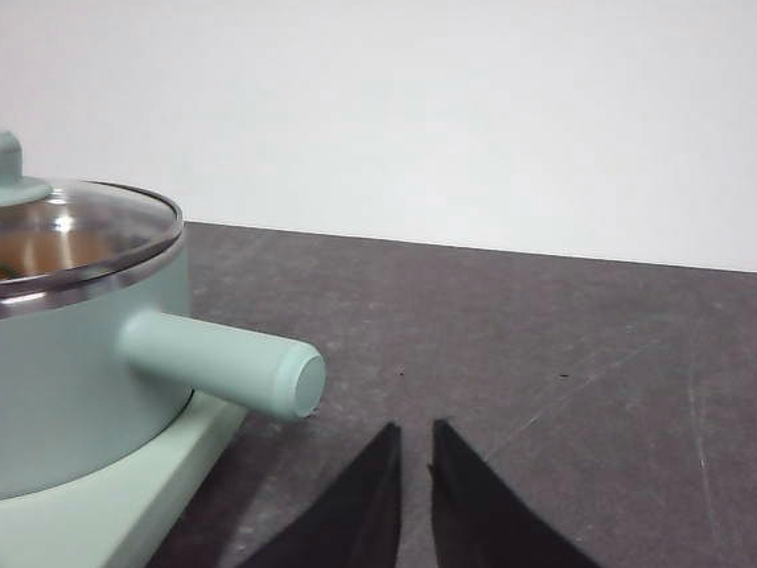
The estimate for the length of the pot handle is 8.6 centimetres.
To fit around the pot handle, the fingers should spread 2.8 centimetres.
